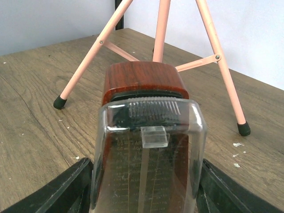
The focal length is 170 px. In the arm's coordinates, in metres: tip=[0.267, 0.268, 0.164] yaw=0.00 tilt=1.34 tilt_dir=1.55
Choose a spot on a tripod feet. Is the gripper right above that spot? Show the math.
Tripod feet: at (243, 128)
Going straight down, the gripper lands at: (143, 169)
Gap right in the picture: about 0.193 m
Gap up in the picture: about 0.170 m
Picture right, in the arm's axes = (cos(yaw), sin(yaw)) = (cos(0.00), sin(0.00)) = (1.000, 0.000)
Picture up, in the arm's axes = (-sin(yaw), cos(yaw)) = (0.000, 1.000)
Move = gap right * picture right + gap up * picture up = 0.193 * (1.000, 0.000) + 0.170 * (0.000, 1.000) = (0.193, 0.170) m
Target = tip + move = (0.267, 0.268) + (0.193, 0.170) = (0.460, 0.438) m
Length of the move = sqrt(0.193^2 + 0.170^2) = 0.257 m
Lined up (within 0.02 m)? 0.257 >= 0.02, so no
